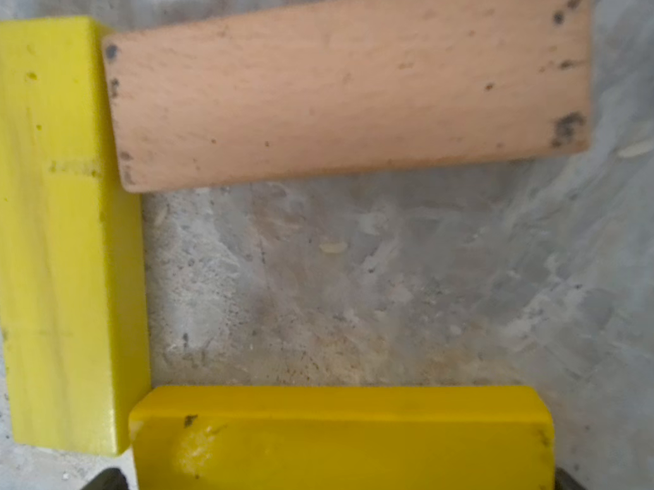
Prompt: how far left right up down to get on the yellow block @ 414,470
Give it in meters.
Response: right: 0.017 meters; up: 0.013 meters

Prompt: the depth at the yellow block @ 414,470, in meters?
Response: 0.085 meters

